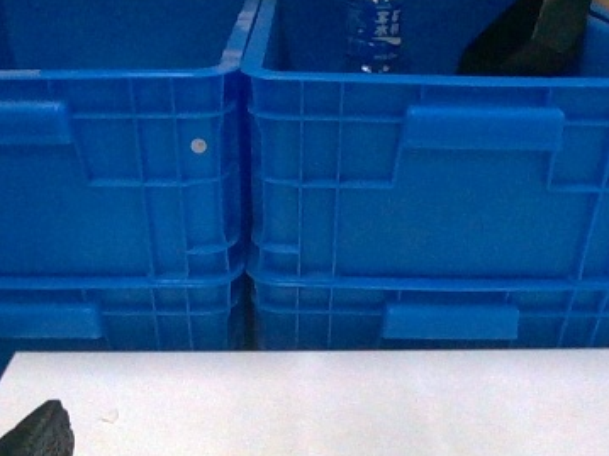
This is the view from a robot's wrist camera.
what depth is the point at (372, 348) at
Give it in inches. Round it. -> Looks like 22 inches.
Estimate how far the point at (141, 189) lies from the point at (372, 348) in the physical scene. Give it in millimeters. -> Just about 220 millimeters.
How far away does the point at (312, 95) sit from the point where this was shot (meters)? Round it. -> The point at (312, 95) sits about 0.45 meters away.
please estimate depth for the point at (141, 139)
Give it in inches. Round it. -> The camera is 18 inches from the point at (141, 139).
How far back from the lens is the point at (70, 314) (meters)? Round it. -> Estimated at 0.51 meters.
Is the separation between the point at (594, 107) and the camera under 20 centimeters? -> Nope
